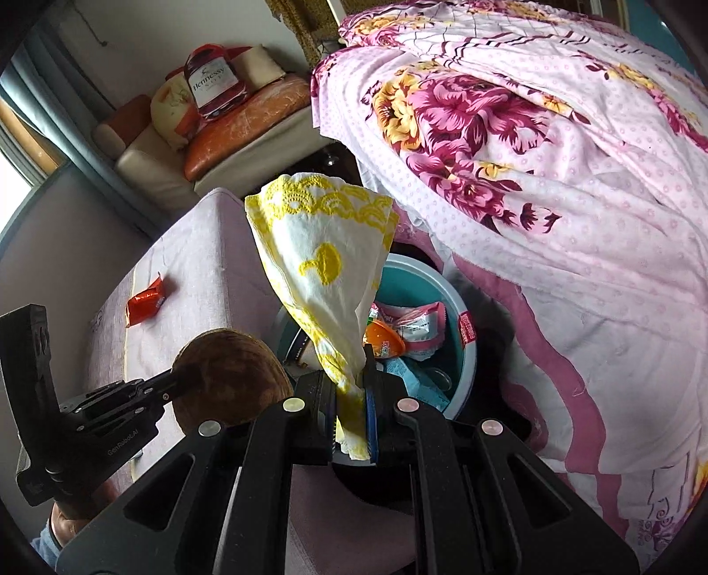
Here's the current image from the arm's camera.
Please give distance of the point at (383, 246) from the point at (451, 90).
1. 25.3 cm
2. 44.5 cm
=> 1
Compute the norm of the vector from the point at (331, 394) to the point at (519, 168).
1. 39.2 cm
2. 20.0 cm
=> 2
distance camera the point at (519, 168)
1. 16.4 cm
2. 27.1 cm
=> 1
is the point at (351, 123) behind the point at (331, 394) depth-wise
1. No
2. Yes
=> 2
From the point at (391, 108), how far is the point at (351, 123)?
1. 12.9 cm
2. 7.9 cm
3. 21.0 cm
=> 1
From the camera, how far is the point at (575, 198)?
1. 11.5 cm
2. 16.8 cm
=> 1
